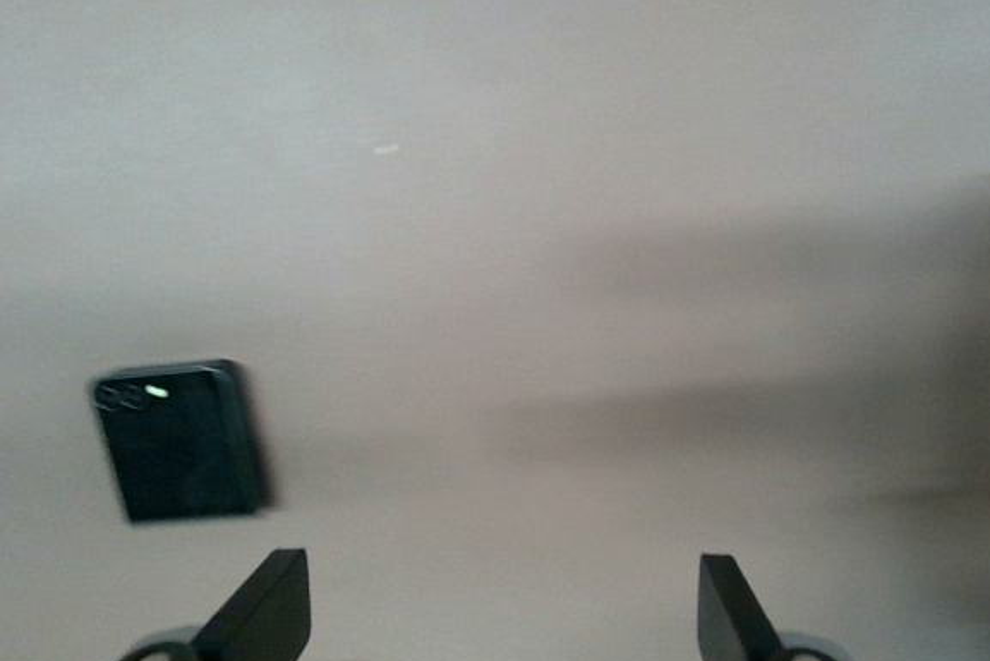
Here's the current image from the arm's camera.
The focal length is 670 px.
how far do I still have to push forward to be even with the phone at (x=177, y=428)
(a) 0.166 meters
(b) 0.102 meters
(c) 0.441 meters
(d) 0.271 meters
a
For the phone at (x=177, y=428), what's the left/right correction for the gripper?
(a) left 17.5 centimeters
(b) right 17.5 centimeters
a
